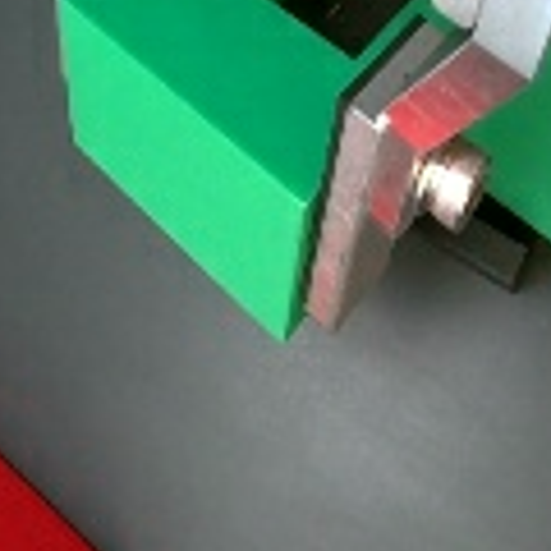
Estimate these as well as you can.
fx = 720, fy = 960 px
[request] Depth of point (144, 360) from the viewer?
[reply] The depth is 0.239 m.
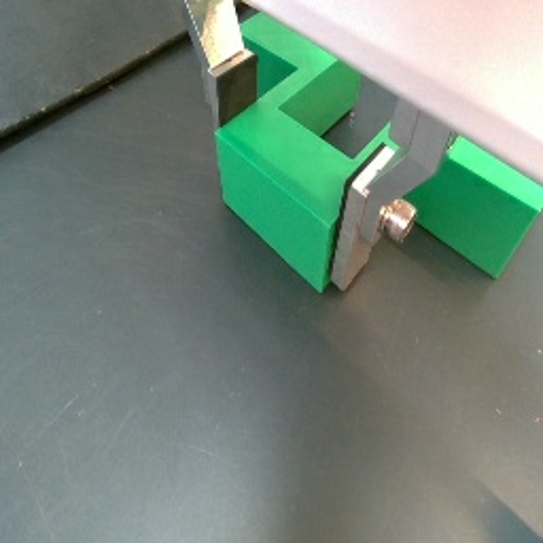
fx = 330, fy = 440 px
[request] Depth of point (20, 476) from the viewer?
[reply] The depth is 0.105 m.
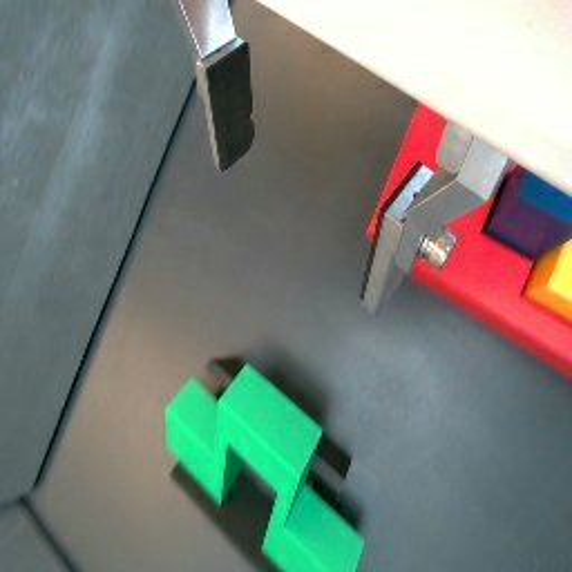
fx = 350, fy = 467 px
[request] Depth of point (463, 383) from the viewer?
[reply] The depth is 0.260 m.
